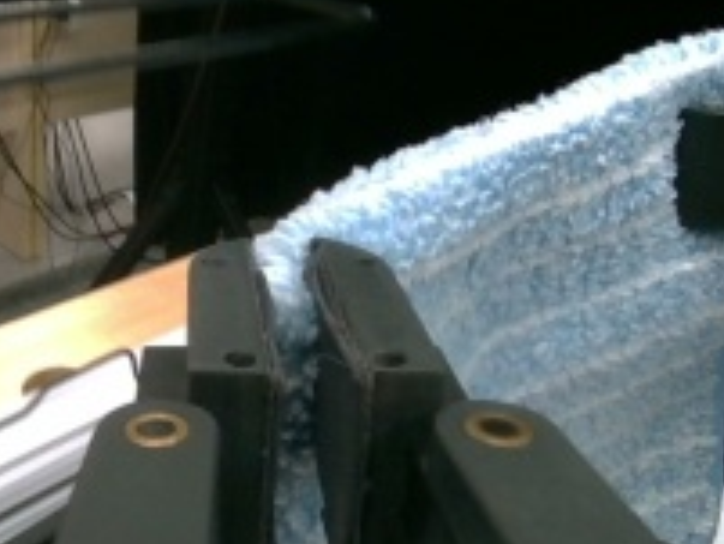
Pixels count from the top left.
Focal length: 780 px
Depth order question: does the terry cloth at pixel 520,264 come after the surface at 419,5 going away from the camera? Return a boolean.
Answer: false
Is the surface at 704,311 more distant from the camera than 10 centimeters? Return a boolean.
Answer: true
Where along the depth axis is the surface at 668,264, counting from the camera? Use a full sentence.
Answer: From the lens, the surface at 668,264 is about 17.7 centimeters away.
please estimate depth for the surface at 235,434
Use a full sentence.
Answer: The surface at 235,434 lies at roughly 8.0 centimeters from the camera.
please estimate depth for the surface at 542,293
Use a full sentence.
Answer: The surface at 542,293 lies at roughly 16.2 centimeters from the camera.
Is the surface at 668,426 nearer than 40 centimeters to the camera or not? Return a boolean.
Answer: true
